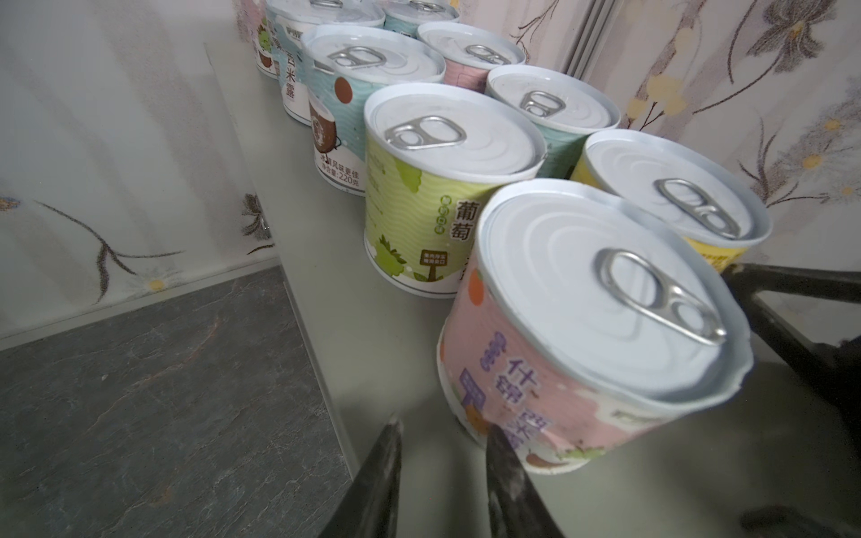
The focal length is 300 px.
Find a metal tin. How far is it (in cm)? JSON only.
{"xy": [452, 144], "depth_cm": 11.4}
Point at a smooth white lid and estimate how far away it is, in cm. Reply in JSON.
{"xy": [545, 232], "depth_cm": 9.1}
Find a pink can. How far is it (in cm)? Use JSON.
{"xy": [473, 51], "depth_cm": 19.5}
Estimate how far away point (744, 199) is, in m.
0.13
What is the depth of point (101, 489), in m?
0.33
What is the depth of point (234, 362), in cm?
44.0
